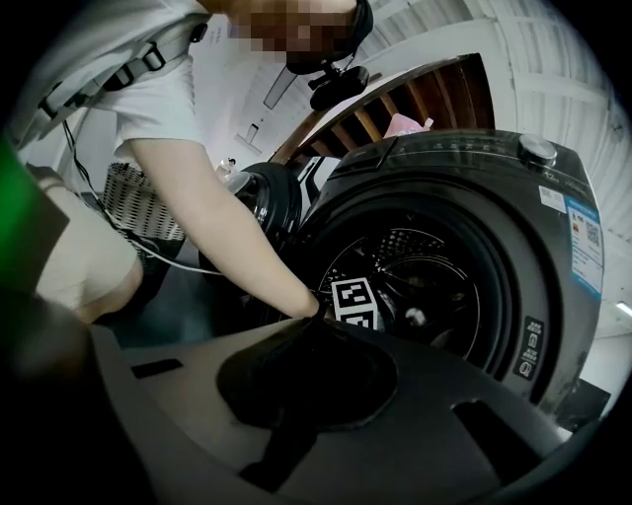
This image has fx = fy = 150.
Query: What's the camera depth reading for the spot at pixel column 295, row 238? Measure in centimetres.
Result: 37.4
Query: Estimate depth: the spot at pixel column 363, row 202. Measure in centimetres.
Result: 27.5
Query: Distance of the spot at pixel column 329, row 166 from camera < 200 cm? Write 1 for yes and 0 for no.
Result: 1
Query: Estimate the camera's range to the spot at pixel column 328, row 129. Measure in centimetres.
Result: 121.5
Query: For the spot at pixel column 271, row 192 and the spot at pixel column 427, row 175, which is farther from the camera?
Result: spot at pixel column 271, row 192
